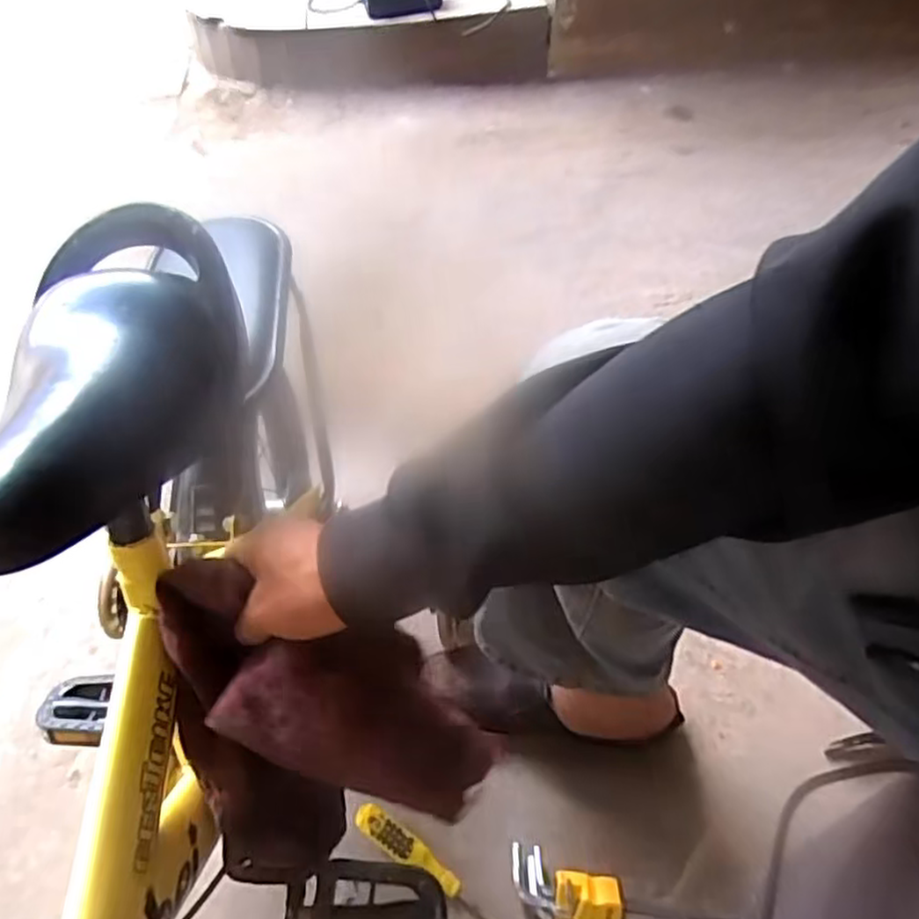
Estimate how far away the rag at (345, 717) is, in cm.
43.5
